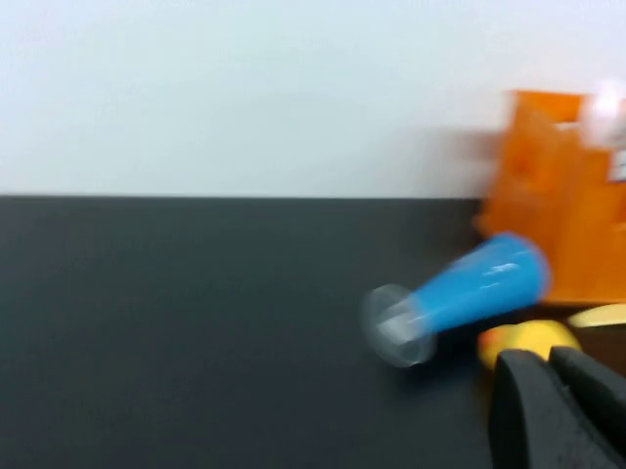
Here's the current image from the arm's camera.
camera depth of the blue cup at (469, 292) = 39.7 cm
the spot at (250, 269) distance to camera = 43.8 cm
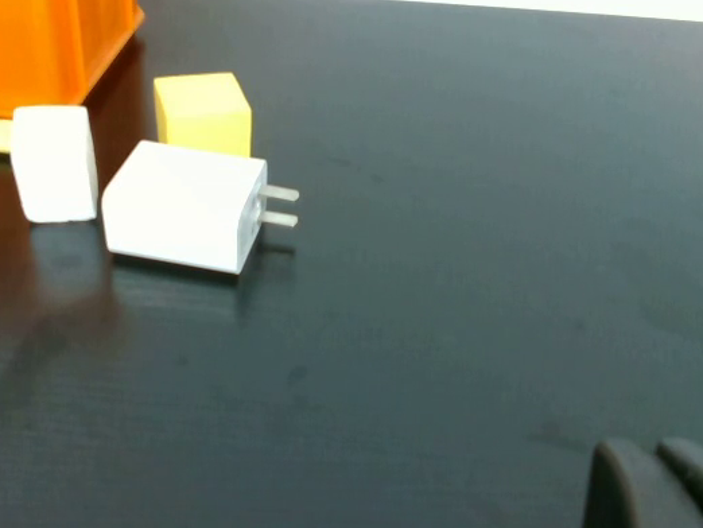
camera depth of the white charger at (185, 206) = 37.1 cm
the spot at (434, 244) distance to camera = 41.9 cm
